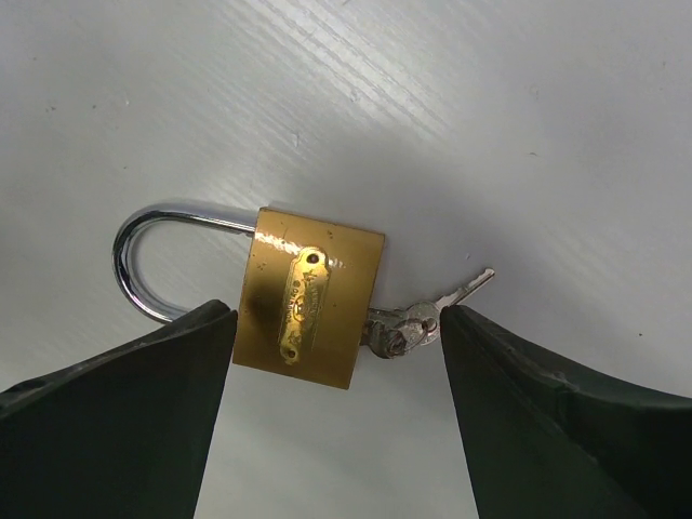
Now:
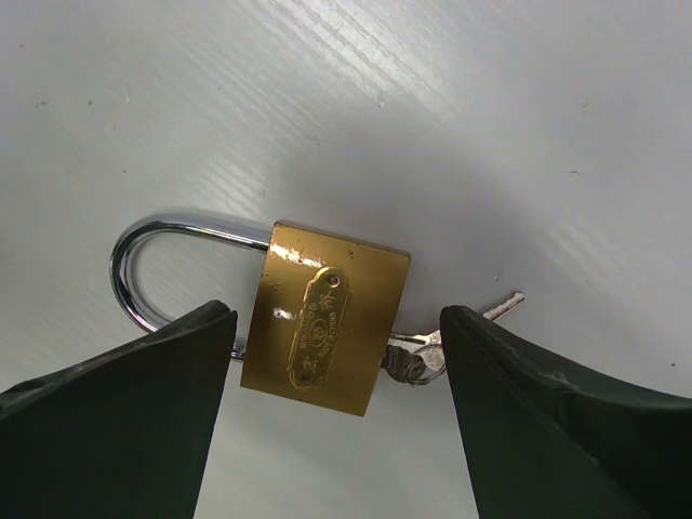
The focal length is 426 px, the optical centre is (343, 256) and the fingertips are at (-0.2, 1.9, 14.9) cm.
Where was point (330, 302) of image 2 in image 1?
[311, 279]
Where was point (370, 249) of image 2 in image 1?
[347, 229]
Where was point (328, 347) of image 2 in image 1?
[311, 322]
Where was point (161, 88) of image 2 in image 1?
[158, 91]
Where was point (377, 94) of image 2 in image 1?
[349, 89]
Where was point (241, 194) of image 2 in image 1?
[230, 184]
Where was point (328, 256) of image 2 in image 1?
[308, 237]
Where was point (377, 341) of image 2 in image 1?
[357, 316]
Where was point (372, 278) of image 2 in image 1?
[350, 256]
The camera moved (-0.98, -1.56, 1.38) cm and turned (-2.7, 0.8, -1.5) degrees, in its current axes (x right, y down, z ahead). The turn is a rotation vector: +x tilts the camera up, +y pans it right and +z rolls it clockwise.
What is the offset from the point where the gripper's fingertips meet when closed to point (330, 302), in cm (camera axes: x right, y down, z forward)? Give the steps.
In image 1: (311, 279)
Lens distortion: small
With the camera's turn undone = (311, 279) rotated by (2.7, -0.8, 1.5) degrees = (305, 258)
Parallax in y = 258 − 302 = -44 px
Pixels from centre = 258 − 256 = 2 px
Depth = (focal length × move down − pixels from centre × move ahead) ÷ parallax = (426 × (-1.56) − 2 × 1.38) ÷ (-44) = (-664.56 − 2.76) ÷ (-44) = -667.32 ÷ (-44) = 15.2 cm
Right of the camera = (x − centre x) × depth ÷ focal length = (330 − 343) × 15.2 ÷ 426 = -0.5 cm
Down from the camera = (y − centre y) × depth ÷ focal length = (302 − 256) × 15.2 ÷ 426 = 1.6 cm
From the fingertips = (right, down, depth) − fingertips = (-0.5, 1.6, 15.2) − (-0.2, 1.9, 14.9) = (-0.3, -0.3, 0.3) cm
Between the fingers? yes
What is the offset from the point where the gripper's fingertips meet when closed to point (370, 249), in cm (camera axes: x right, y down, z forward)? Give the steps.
In image 1: (347, 229)
Lens distortion: small
With the camera's turn undone = (347, 229) rotated by (2.7, -0.8, 1.5) degrees = (342, 209)
Parallax in y = 209 − 249 = -40 px
Pixels from centre = 209 − 256 = -47 px
Depth = (focal length × move down − pixels from centre × move ahead) ÷ parallax = (426 × (-1.56) − (-47) × 1.38) ÷ (-40) = (-664.56 − (-64.86)) ÷ (-40) = -599.7 ÷ (-40) = 15.0 cm
Right of the camera = (x − centre x) × depth ÷ focal length = (370 − 343) × 15.0 ÷ 426 = 1.0 cm
Down from the camera = (y − centre y) × depth ÷ focal length = (249 − 256) × 15.0 ÷ 426 = -0.2 cm
From the fingertips = (right, down, depth) − fingertips = (1.0, -0.2, 15.0) − (-0.2, 1.9, 14.9) = (1.2, -2.1, 0.1) cm
Between the fingers? no
